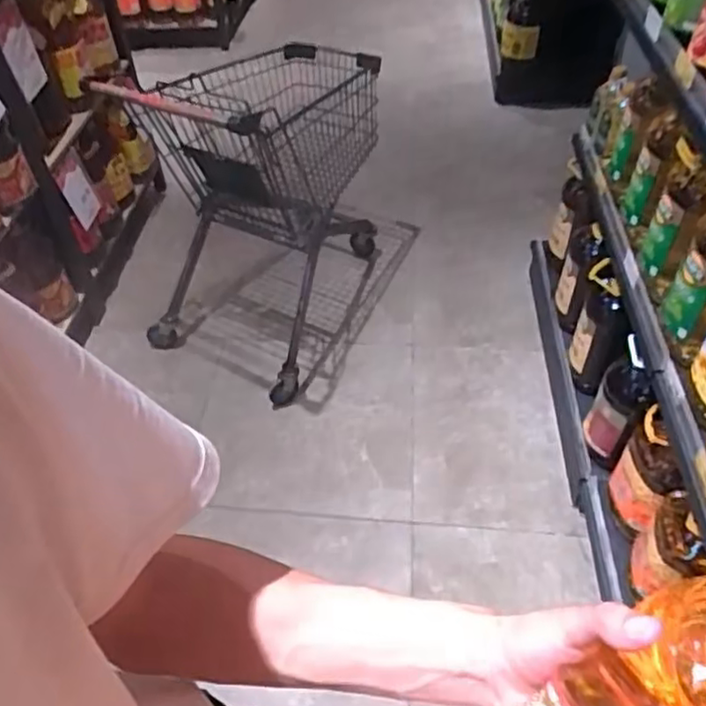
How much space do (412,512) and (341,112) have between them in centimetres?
108.6

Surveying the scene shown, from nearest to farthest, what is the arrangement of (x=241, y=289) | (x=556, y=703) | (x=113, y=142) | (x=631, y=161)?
(x=556, y=703) < (x=631, y=161) < (x=113, y=142) < (x=241, y=289)

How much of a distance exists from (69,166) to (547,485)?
155.3 centimetres

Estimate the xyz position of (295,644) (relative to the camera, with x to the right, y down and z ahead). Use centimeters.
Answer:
(-3.6, 17.8, 39.9)

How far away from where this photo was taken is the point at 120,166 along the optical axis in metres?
1.98

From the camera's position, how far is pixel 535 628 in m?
0.39

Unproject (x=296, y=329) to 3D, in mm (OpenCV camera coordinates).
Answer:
(-160, -65, 1792)

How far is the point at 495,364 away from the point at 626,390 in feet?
1.61

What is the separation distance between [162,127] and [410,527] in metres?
1.13

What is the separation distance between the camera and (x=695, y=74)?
1.08 m

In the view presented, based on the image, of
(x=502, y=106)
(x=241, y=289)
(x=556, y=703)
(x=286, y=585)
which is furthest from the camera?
(x=502, y=106)

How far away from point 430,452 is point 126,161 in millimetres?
1325

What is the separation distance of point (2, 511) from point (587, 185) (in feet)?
5.73

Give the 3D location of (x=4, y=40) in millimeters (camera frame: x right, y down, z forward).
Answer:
(-804, -721, 1427)

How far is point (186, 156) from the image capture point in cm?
156.4

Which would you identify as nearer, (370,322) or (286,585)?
(286,585)

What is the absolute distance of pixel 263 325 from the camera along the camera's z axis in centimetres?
197.2

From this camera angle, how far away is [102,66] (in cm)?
189.0

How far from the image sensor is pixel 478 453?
1.70m

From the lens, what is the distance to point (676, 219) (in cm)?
120.2

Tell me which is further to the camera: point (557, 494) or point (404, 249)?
point (404, 249)

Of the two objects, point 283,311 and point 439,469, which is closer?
point 439,469

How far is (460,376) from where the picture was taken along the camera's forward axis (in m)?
1.84
